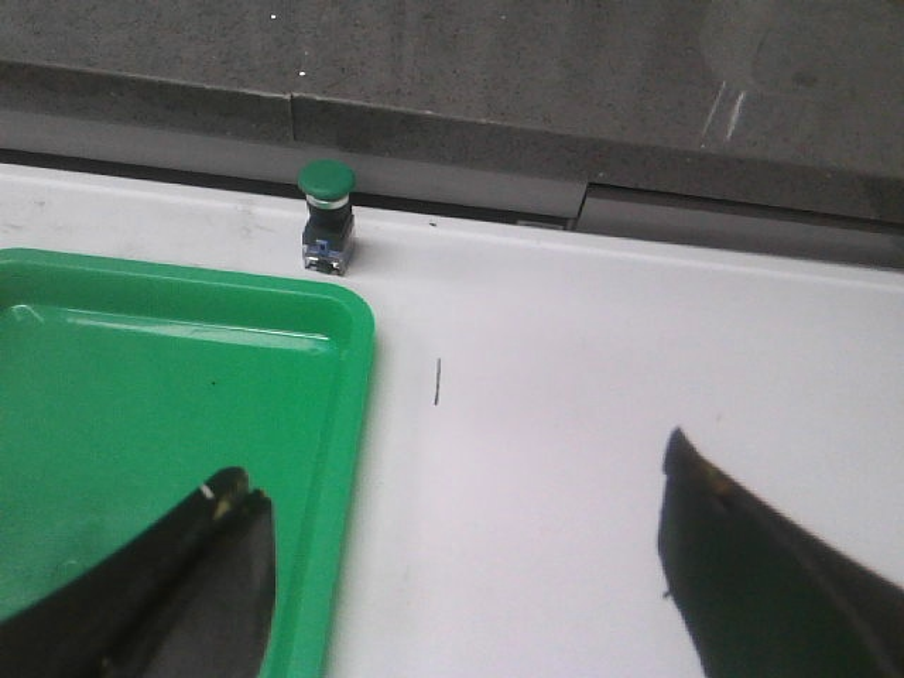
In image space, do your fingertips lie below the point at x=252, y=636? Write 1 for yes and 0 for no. 0
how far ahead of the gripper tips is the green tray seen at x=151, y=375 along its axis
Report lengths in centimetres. 29.5 centimetres
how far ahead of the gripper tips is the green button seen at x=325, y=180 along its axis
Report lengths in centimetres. 37.2 centimetres
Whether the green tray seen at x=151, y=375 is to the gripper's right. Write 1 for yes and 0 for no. 0
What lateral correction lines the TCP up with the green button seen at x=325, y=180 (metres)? left 0.088 metres
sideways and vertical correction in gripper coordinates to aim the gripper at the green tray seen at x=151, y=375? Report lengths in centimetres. left 18.8 centimetres, down 11.2 centimetres
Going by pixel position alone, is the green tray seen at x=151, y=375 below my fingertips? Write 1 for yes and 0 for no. 0
